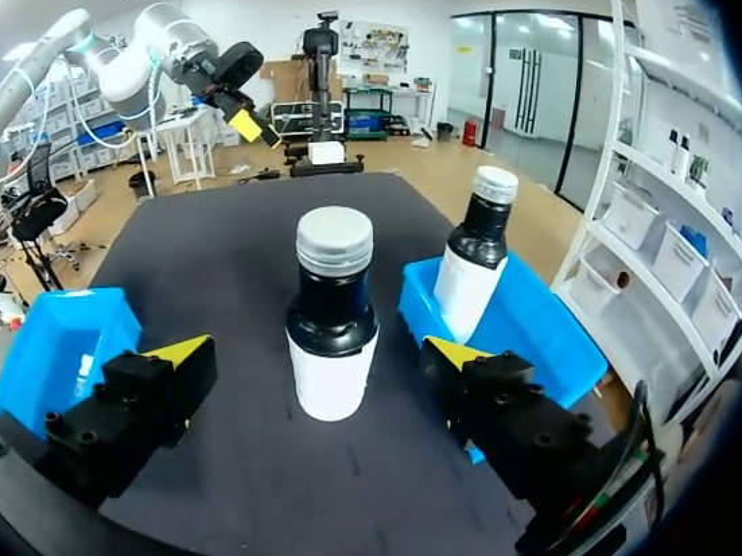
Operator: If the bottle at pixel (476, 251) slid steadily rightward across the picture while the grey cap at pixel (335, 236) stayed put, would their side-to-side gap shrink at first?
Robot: No.
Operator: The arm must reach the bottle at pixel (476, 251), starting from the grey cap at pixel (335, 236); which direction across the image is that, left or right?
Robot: Right.
